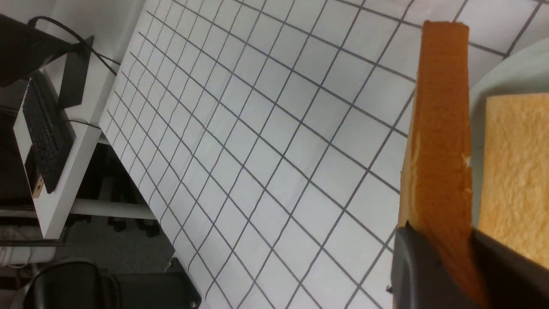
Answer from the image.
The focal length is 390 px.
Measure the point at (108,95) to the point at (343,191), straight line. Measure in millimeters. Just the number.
700
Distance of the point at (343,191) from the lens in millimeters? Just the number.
361
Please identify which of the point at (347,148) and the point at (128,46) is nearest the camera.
point at (347,148)
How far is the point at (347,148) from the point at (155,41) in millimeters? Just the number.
509
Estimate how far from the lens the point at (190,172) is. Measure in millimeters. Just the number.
557
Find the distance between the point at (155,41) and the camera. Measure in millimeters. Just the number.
724
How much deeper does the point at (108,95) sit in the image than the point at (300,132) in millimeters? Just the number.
458
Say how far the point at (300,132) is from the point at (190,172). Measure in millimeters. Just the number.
213
